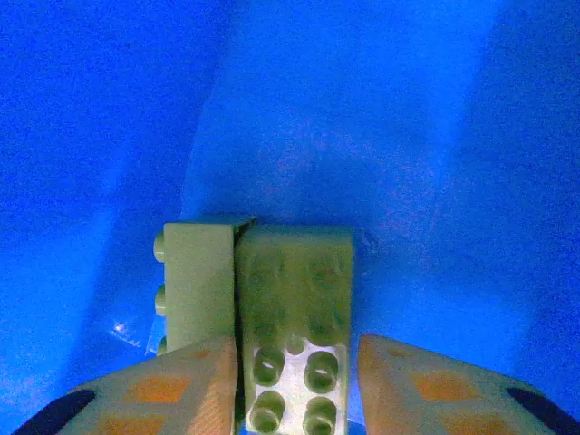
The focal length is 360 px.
For the TCP to aim directly at the green lego at <294, 281>, the required in-plane correction is 0 mm left and 19 mm up.
In the pointing direction, the distance still to close between the jaws and the green lego at <294, 281> is 5 mm.
